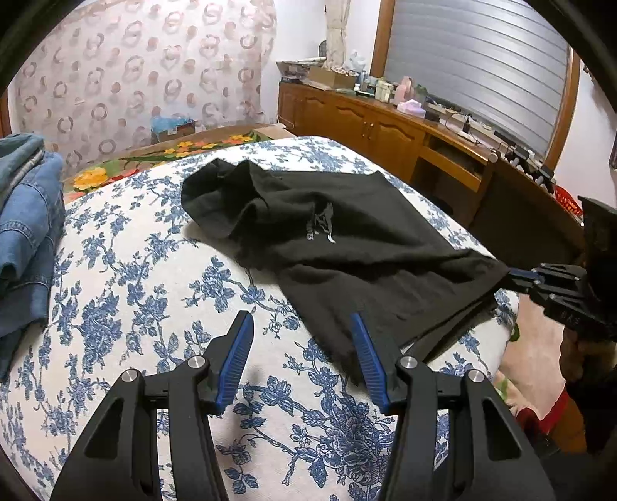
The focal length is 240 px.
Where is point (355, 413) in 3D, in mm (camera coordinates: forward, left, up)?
(122, -33, -95)

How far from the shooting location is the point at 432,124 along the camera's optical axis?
1068 millimetres

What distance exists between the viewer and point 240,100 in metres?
1.643

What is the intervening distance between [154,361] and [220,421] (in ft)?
0.200

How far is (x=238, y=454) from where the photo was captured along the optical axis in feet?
0.318

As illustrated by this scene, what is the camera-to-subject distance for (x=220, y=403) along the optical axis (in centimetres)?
6.2

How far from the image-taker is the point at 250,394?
12.5 centimetres

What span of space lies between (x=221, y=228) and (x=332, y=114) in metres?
1.620

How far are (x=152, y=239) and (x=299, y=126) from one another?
1933 mm

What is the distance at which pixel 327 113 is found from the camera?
149.2 centimetres

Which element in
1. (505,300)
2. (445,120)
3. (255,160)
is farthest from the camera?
(445,120)

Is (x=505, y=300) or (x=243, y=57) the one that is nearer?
(x=505, y=300)

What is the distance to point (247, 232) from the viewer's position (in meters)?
0.205

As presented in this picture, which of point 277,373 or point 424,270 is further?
point 424,270

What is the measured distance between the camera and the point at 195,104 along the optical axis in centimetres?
146.5

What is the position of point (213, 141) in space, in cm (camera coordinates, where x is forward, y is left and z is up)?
(102.0, 44.4, 58.0)

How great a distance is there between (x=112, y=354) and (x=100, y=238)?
0.148 metres
